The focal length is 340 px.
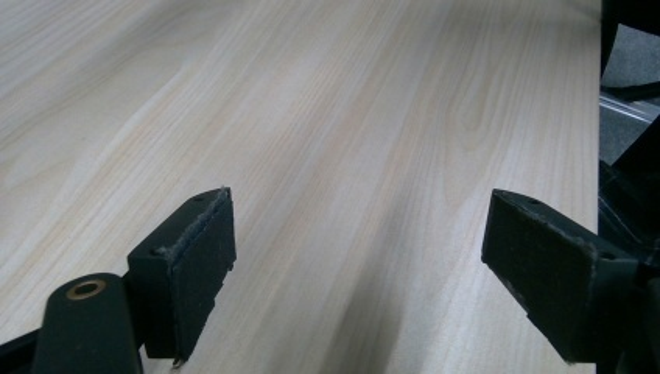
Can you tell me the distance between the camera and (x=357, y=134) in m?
0.174

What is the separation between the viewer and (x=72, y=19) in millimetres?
195

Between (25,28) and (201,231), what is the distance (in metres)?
0.204

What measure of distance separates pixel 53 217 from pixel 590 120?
0.903 feet

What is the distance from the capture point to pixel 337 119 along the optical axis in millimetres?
177

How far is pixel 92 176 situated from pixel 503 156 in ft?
0.649

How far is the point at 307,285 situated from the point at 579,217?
0.441ft

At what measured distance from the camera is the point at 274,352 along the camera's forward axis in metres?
0.123

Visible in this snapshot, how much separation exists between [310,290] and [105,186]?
3.98 inches

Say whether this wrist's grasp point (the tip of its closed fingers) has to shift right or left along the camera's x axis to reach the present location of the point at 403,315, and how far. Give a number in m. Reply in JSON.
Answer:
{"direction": "right", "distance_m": 0.019}

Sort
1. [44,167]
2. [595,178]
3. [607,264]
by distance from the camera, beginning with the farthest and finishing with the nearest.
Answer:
[595,178], [44,167], [607,264]

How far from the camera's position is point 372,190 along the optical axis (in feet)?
0.520

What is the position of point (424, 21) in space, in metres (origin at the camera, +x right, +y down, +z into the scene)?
(0.063, -0.111, 0.224)

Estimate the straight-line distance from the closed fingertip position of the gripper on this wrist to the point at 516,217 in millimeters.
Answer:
48

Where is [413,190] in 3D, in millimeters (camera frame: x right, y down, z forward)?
(39, 2, 160)

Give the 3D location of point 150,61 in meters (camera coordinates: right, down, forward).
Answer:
(-0.099, -0.069, 0.185)

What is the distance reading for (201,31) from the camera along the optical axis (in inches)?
7.86

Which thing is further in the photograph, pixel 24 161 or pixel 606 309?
pixel 24 161

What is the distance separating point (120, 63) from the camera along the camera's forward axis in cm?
18.2

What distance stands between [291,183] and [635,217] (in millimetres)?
230

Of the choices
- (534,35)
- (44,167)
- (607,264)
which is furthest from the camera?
(534,35)

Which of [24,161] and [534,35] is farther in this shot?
[534,35]

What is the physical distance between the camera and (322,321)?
129 millimetres

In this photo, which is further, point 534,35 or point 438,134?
point 534,35

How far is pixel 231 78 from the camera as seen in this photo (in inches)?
7.24

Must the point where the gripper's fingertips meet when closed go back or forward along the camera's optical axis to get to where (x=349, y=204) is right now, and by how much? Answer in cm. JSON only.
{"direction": "forward", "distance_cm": 4.1}

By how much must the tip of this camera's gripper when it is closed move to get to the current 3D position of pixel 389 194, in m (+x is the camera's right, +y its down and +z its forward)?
(0.018, -0.004, 0.045)
